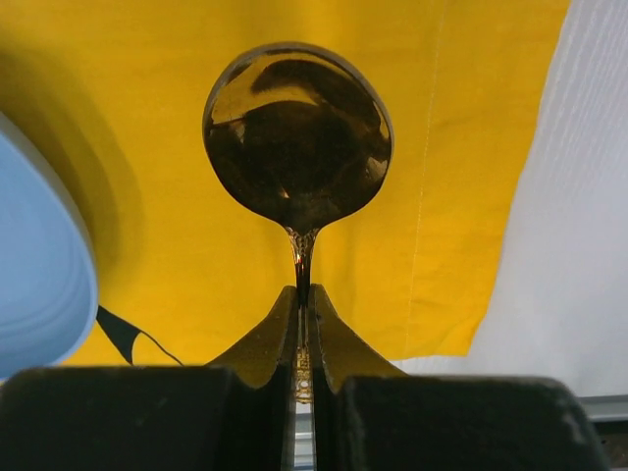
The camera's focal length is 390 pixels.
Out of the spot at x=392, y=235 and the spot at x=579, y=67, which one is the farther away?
the spot at x=392, y=235
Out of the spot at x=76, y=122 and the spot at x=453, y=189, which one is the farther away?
the spot at x=453, y=189
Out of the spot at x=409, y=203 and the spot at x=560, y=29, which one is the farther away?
the spot at x=409, y=203
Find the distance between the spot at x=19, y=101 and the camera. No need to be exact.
about 141 mm
